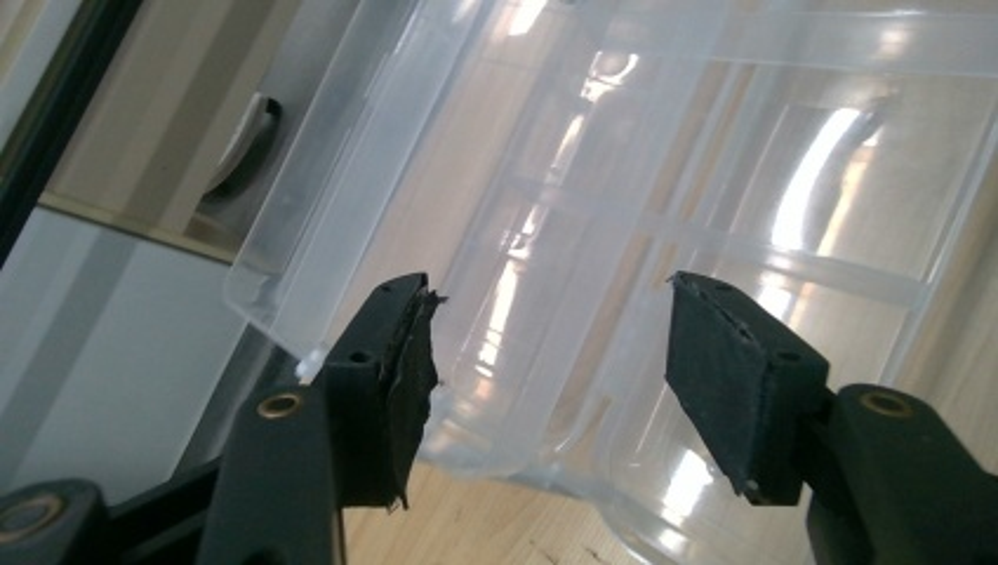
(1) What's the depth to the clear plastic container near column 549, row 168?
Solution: 39.3 centimetres.
